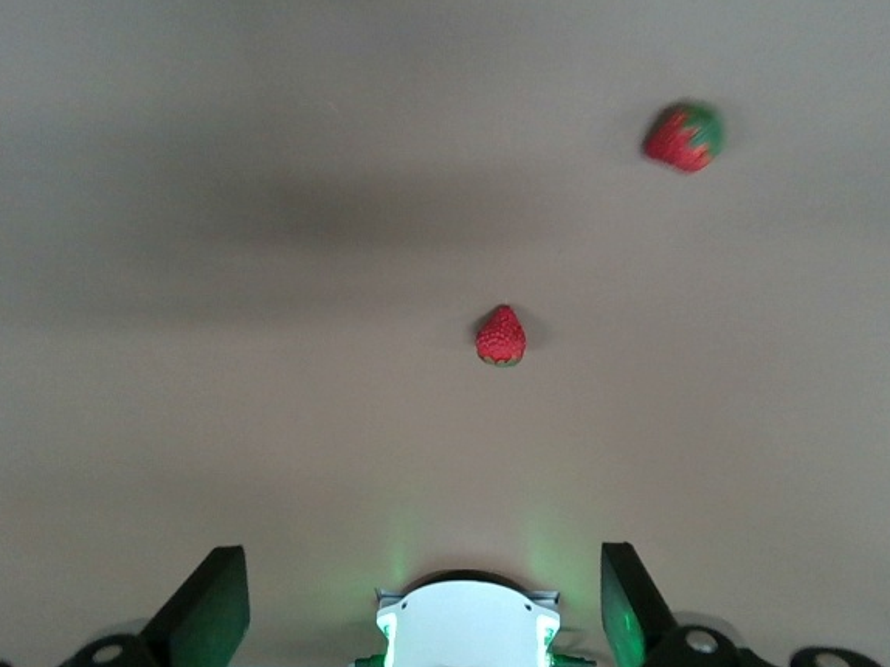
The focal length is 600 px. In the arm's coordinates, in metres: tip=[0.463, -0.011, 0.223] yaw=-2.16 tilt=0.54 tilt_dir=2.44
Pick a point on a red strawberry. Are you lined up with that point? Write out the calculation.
Red strawberry: at (500, 338)
Spot straight below the gripper: (464, 199)
Error right in the picture ≈ 0.023 m
Error up in the picture ≈ -0.086 m
Picture right, in the arm's axes = (cos(yaw), sin(yaw)) = (cos(-2.16), sin(-2.16)) = (-0.556, -0.831)
Picture up, in the arm's axes = (-sin(yaw), cos(yaw)) = (0.831, -0.556)
Move = error right × picture right + error up × picture up = 0.023 × (-0.556, -0.831) + (-0.086) × (0.831, -0.556) = (-0.084, 0.029) m
Target = tip + move = (0.463, -0.011) + (-0.084, 0.029) = (0.379, 0.018) m
Distance to move = √((-0.084)² + 0.029²) = 0.089 m
Lined up (within 0.02 m)? 0.089 ≥ 0.02, so no
